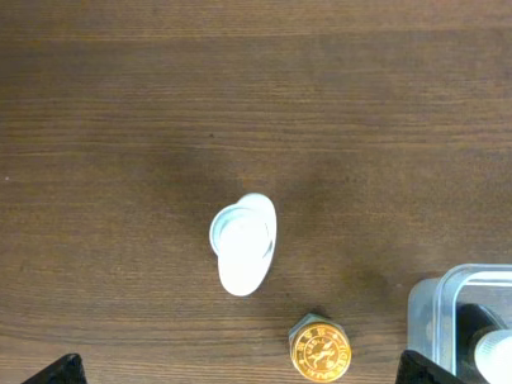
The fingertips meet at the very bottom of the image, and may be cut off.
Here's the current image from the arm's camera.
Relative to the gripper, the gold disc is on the right.
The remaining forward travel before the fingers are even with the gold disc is 14 cm.
